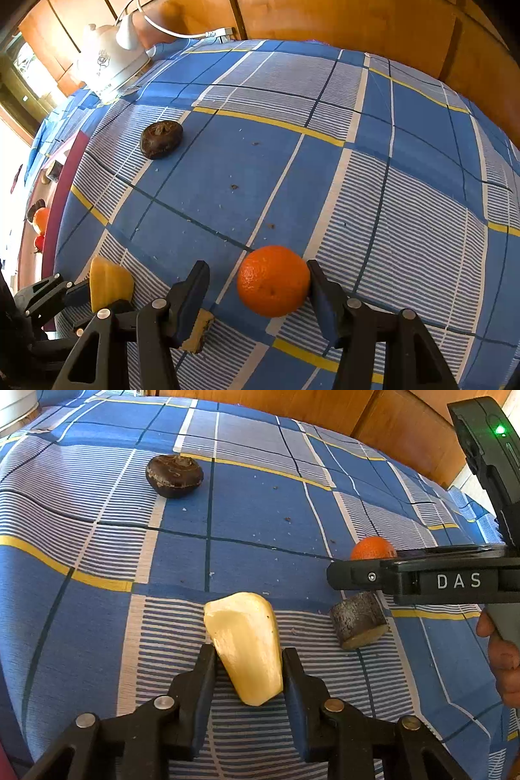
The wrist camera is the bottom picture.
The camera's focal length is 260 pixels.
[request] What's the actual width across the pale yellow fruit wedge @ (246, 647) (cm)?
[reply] 2.6
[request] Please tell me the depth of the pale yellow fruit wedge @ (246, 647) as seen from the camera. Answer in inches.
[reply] 4.1
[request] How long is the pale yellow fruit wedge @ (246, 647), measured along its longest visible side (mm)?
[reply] 47
